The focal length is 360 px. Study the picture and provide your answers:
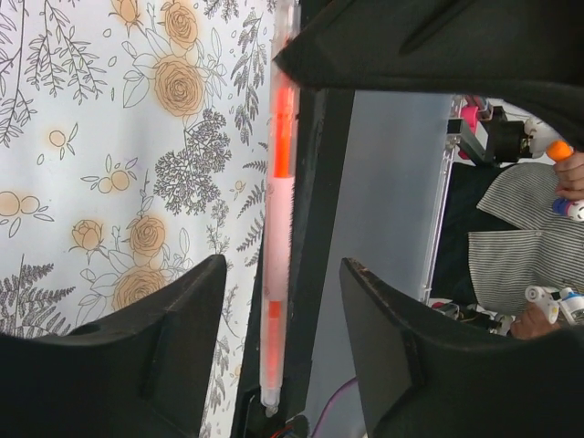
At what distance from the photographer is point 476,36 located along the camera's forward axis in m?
0.101

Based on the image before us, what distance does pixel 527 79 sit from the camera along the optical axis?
0.102 m

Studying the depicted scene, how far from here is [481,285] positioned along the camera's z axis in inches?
37.52

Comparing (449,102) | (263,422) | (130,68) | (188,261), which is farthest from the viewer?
(449,102)

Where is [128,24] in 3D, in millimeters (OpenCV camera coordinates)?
(-96, -121, 217)

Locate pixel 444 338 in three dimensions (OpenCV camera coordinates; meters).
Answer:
(0.031, 0.022, 0.068)

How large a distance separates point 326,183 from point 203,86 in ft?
0.616

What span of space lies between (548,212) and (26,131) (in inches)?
41.16

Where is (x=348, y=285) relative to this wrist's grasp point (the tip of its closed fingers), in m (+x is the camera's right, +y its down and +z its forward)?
(0.025, 0.006, -0.015)

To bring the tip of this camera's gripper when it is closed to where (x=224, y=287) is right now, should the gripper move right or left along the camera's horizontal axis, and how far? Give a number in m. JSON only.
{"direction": "left", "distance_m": 0.025}

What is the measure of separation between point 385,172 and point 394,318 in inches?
18.42

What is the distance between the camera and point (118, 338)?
0.067 meters

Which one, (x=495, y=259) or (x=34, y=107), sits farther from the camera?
(x=495, y=259)

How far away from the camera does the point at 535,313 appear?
2.755ft

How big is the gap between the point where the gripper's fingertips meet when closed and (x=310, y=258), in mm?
257

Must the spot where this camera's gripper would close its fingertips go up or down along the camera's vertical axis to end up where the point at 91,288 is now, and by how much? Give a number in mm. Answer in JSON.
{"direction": "down", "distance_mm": 24}

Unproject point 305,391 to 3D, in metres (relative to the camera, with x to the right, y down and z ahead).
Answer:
(0.025, 0.208, 0.438)

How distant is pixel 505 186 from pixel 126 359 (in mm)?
1090

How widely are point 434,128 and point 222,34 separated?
0.513m

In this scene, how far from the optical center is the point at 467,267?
37.96 inches

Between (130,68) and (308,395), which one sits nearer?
(130,68)

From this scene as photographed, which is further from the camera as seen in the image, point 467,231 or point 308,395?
point 467,231

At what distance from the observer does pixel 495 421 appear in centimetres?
4.8

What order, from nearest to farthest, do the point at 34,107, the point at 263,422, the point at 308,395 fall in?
the point at 34,107 < the point at 263,422 < the point at 308,395

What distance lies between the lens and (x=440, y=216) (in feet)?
2.539

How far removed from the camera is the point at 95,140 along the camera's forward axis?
21.2 centimetres

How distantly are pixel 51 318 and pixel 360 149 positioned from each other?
0.375 meters
